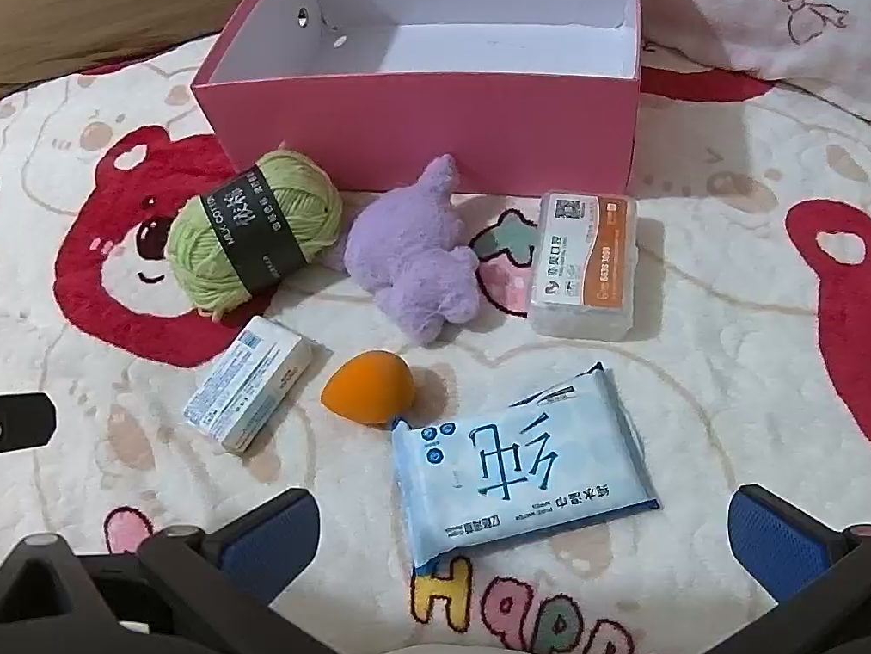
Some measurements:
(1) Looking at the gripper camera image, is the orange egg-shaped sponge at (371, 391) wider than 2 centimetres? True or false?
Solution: True
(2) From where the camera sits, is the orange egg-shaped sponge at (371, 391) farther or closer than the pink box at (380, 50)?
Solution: closer
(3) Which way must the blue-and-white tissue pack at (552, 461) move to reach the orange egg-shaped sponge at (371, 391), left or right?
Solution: left
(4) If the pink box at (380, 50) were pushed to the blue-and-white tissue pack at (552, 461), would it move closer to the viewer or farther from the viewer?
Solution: closer
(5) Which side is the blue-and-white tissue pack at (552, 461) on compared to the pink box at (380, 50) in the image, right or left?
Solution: right
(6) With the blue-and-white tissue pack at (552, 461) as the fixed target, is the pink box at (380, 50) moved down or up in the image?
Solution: down
